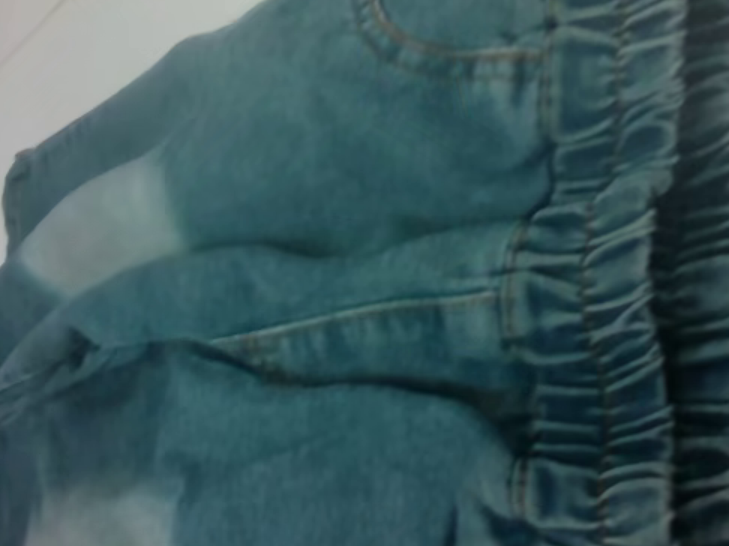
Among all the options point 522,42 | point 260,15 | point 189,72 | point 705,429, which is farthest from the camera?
point 189,72

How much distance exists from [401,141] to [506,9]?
0.167 feet

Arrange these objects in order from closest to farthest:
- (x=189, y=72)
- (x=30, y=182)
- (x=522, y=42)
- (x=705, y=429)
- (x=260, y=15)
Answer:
(x=705, y=429) → (x=522, y=42) → (x=260, y=15) → (x=189, y=72) → (x=30, y=182)

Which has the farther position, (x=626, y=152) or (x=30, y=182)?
(x=30, y=182)

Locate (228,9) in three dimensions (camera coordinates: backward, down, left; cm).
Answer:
(-44.5, -12.8, 6.6)

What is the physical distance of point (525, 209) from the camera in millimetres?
258

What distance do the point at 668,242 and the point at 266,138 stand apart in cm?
15.7

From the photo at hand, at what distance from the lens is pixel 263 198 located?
346mm

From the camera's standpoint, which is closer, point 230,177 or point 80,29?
point 230,177

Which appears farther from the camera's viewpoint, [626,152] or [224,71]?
[224,71]

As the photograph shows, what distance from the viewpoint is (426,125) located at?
0.276m

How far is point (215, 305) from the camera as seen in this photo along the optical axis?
1.202 feet

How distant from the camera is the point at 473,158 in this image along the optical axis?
26.7 centimetres

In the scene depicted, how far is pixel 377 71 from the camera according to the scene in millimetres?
286

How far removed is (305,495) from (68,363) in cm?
19.3

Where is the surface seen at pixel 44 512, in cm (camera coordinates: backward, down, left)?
(-48.0, 12.6, 16.8)

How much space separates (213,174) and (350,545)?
0.513 feet

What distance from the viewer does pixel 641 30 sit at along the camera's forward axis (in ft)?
0.783

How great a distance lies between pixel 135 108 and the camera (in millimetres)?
461

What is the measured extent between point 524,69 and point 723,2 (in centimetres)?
5.3

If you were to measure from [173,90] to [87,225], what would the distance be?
3.66 inches

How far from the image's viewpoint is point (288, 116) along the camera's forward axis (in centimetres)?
32.3

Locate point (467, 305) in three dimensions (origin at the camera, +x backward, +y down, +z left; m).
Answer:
(-0.266, 0.009, -0.030)
